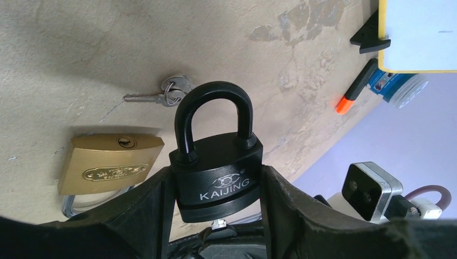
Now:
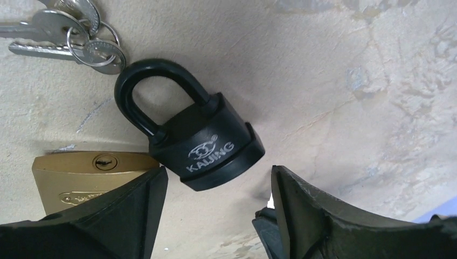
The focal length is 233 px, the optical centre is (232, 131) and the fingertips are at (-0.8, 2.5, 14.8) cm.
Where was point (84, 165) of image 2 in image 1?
[111, 145]
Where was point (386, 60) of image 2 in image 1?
[298, 68]
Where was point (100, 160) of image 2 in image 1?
[121, 140]
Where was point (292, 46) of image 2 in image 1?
[254, 59]
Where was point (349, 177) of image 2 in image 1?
[268, 147]
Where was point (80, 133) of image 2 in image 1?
[102, 121]
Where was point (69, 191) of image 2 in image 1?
[95, 167]
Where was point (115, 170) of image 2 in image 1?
[135, 149]
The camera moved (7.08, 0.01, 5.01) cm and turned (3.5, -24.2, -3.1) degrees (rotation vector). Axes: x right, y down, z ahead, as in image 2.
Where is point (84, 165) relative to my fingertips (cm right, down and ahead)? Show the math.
Match in image 1: (111, 145)
Lens distortion: small
Corrected for the turn = (111, 145) rotated by (-3.5, 24.2, 3.1) degrees = (218, 154)
Parallax in x = 218 − 84 = 134 px
Pixels from centre = 218 − 232 = -14 px
Depth = (focal length × move right − pixels from centre × move ahead) / parallax = (233 × 7.08 − (-14) × 5.01) / 134 = (1649.64 − (-70.14)) / 134 = 1719.78 / 134 = 12.8 cm
Right of the camera = (x − centre x) × depth / focal length = (84 − 232) × 12.8 / 233 = -8.1 cm
Down from the camera = (y − centre y) × depth / focal length = (165 − 131) × 12.8 / 233 = 1.9 cm
From the fingertips = (right, down, depth) − fingertips = (-8.1, 1.9, 12.8) − (-0.8, 2.5, 14.8) = (-7.3, -0.6, -2.0) cm
If I closed now, would that point be between the fingertips? no
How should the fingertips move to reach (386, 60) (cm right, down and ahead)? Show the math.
Match in image 1: (298, 68)
Lens distortion: small
Corrected for the turn = (298, 68) rotated by (-3.5, 24.2, 3.1) degrees = (429, 77)
Parallax in x = 429 − 386 = 43 px
Pixels from centre = 429 − 232 = 197 px
Depth = (focal length × move right − pixels from centre × move ahead) / parallax = (233 × 7.08 − 197 × 5.01) / 43 = (1649.64 − 986.97) / 43 = 662.67 / 43 = 15.4 cm
Right of the camera ≈ 10.4 cm
Down from the camera ≈ -4.8 cm
From the fingertips = (right, down, depth) − fingertips = (10.4, -4.8, 15.4) − (-0.8, 2.5, 14.8) = (11.2, -7.3, 0.6) cm
If I closed now, would that point be between the fingertips? no
